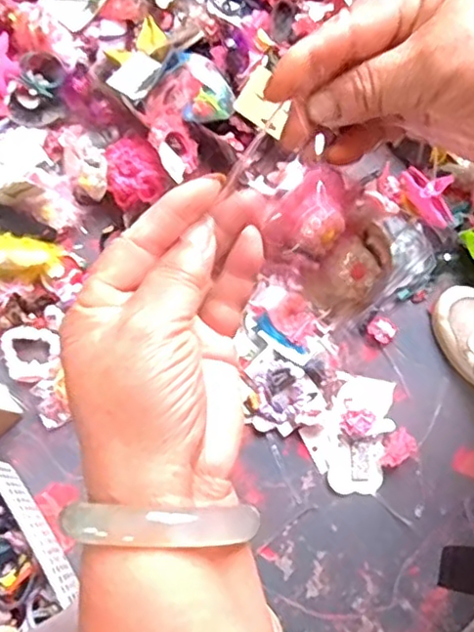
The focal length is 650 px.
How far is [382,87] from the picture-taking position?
0.813 feet

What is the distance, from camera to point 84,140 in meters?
0.831

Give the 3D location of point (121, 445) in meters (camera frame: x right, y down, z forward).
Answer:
(-0.040, 0.046, 0.237)

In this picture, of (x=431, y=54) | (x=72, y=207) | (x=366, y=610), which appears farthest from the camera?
(x=72, y=207)

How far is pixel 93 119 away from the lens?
32.61 inches

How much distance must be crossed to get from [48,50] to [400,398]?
1.979 ft

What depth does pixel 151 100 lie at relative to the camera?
76.5 cm

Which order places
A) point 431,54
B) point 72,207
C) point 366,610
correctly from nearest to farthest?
point 431,54
point 366,610
point 72,207

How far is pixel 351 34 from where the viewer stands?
0.822ft

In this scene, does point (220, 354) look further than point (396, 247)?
No

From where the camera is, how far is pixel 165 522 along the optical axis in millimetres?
234

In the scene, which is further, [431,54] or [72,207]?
[72,207]

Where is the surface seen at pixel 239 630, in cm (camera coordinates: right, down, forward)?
(0.2, 11.4, 24.1)

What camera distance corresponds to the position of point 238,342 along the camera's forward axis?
752 mm

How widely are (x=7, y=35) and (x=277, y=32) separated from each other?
1.131 feet

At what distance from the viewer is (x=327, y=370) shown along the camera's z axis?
75.6 cm

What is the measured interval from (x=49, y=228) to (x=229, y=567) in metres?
0.646

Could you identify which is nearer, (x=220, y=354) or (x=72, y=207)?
(x=220, y=354)

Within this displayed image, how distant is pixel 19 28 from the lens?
0.841 meters

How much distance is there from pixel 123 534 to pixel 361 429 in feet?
1.687

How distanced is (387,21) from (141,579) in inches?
8.89

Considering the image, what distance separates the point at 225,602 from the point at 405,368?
1.849ft

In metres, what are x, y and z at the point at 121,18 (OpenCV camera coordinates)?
(-0.143, -0.377, 0.830)
